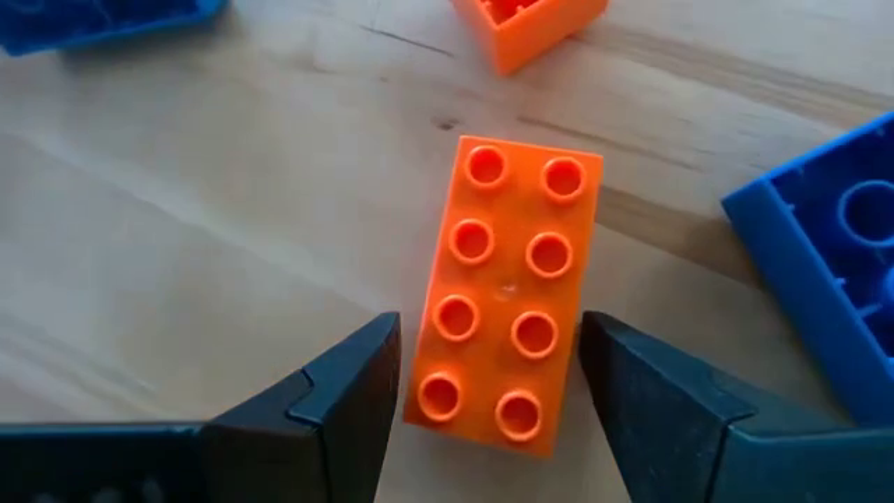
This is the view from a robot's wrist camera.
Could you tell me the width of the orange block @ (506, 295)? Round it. Approximately 3 cm.
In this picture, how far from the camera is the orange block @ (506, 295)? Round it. Approximately 9 cm.
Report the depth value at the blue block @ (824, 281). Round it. Approximately 8 cm.
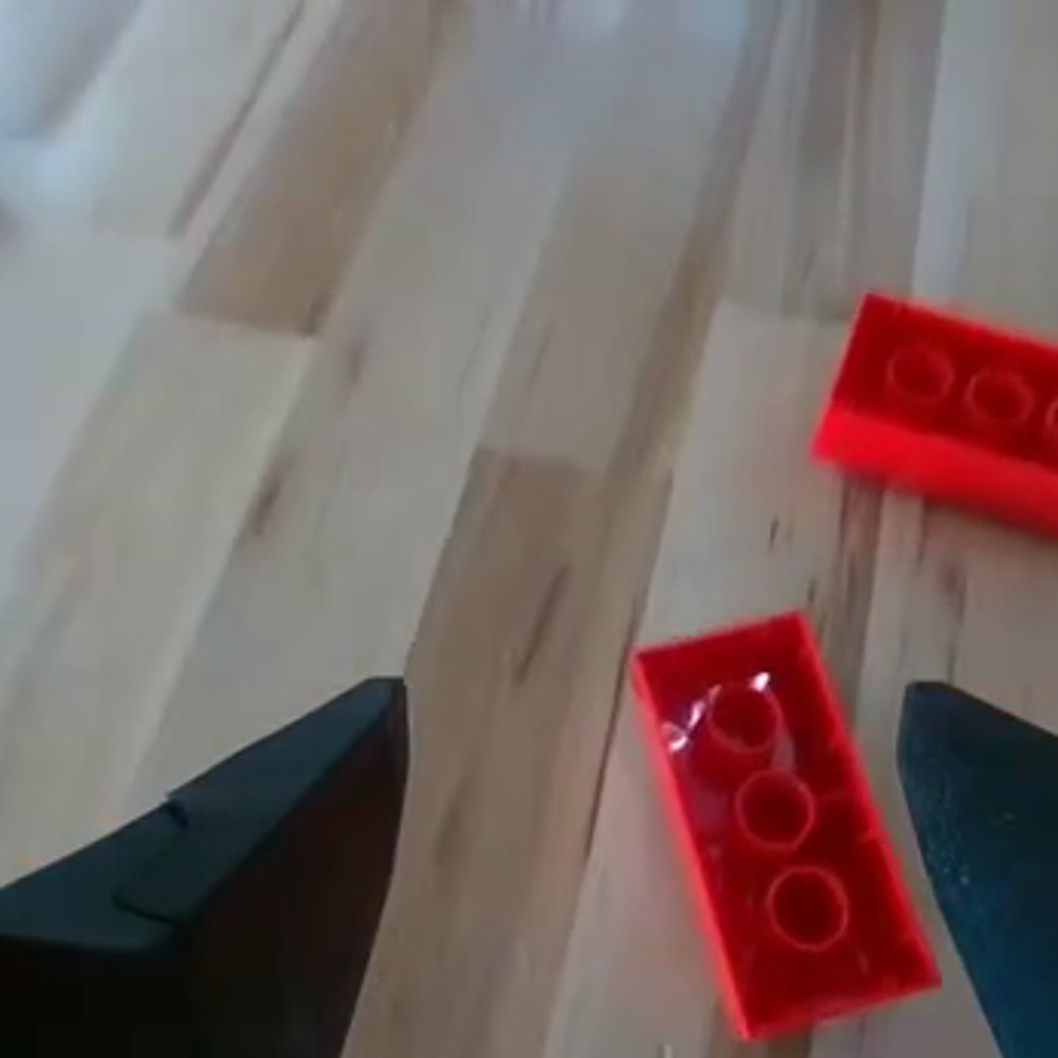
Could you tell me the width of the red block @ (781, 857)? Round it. Approximately 3 cm.
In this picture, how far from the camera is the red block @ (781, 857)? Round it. Approximately 16 cm.
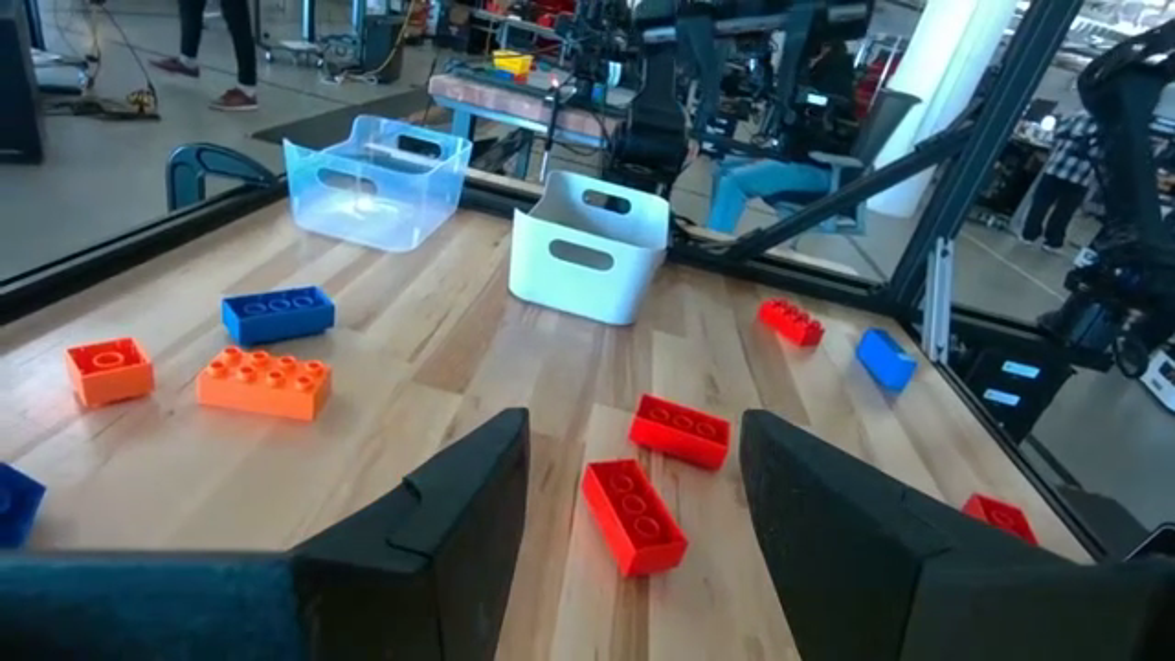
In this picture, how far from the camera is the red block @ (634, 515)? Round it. Approximately 31 cm.
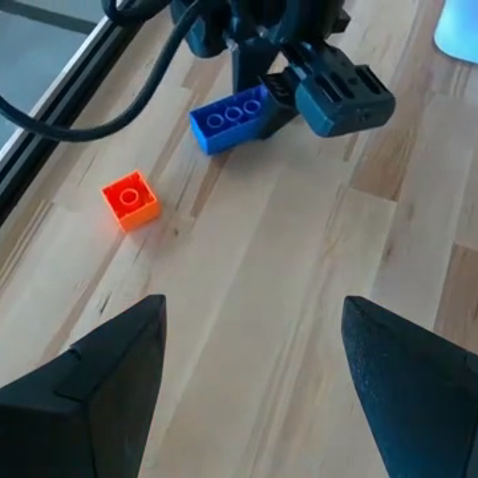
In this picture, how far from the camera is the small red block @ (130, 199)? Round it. Approximately 32 cm.
